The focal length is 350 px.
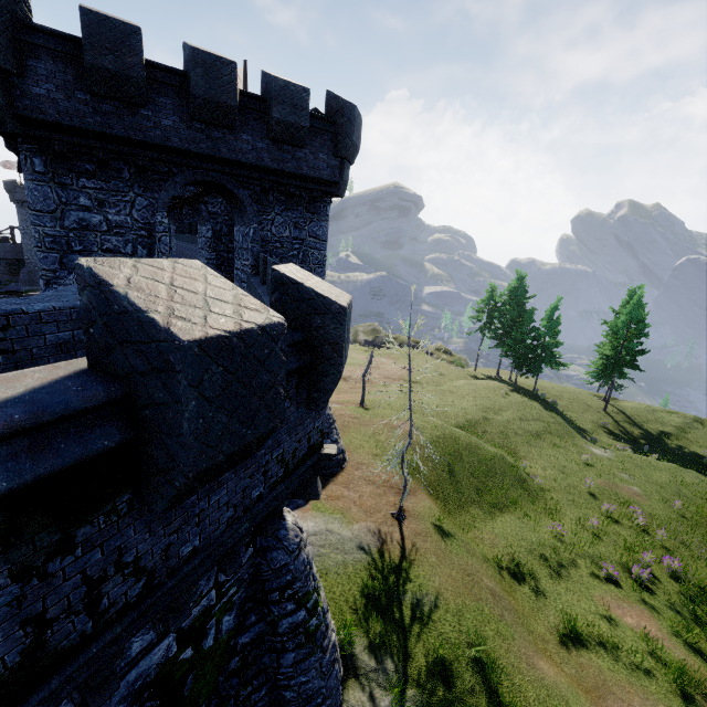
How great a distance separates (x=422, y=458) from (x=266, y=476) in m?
15.4

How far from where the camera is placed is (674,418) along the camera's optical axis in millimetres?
39281

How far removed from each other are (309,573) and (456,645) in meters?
5.79

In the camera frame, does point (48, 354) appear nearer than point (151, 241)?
Yes

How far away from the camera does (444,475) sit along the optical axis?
748 inches

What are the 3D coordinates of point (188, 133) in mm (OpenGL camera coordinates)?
(-5234, 6984, -11203)

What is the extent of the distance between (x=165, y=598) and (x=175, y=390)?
3085mm

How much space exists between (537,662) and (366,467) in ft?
30.2

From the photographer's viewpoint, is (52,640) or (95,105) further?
(95,105)

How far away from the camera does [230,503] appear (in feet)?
15.9

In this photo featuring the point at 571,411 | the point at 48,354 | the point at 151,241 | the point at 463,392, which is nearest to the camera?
the point at 48,354

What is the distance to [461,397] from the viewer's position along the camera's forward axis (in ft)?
109

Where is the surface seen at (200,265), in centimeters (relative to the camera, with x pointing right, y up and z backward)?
(-182, 104, -420)

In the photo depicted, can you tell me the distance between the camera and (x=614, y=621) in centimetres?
1238

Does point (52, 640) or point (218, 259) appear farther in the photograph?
point (218, 259)

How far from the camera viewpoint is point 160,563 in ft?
13.0

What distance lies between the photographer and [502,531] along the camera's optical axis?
16469 millimetres

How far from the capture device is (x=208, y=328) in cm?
308

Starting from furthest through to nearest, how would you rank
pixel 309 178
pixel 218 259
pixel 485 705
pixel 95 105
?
pixel 218 259 → pixel 309 178 → pixel 95 105 → pixel 485 705

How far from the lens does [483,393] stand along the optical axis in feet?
112

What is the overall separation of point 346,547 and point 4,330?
11345 millimetres

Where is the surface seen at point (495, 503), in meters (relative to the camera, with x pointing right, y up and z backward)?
(7.40, -7.80, -18.42)

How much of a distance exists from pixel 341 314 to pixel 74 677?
5.06 m
